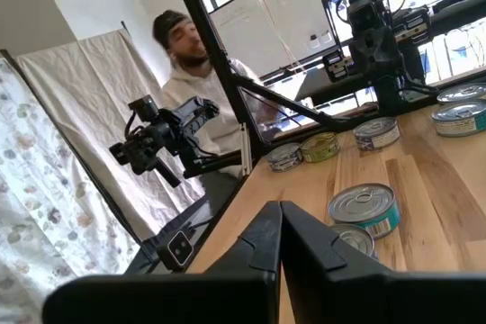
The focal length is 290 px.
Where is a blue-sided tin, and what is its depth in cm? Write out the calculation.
Position in the image: (364, 205)
Endpoints: (334, 221), (396, 204)
Size in the image = √((396 − 334)² + (221 − 204)²) = 64 px
Physical size ≈ 7.5 cm
Depth = focal length × physical size / size in the image = 290 × 7.5 / 64 = 34.0 cm
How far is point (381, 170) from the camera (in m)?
0.492
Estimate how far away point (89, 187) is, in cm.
169.7
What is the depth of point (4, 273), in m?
1.274
